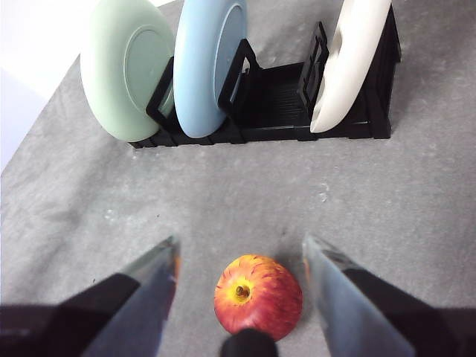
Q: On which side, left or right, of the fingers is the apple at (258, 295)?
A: right
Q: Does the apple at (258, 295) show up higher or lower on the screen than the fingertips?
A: lower
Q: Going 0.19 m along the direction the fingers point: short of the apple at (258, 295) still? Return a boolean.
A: false
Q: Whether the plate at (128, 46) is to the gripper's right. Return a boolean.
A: false
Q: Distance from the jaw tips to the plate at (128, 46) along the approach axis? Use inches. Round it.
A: 13
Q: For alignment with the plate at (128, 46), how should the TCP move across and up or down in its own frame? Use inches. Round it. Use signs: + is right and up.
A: [-5, 3]
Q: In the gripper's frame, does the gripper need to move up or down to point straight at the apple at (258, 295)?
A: down
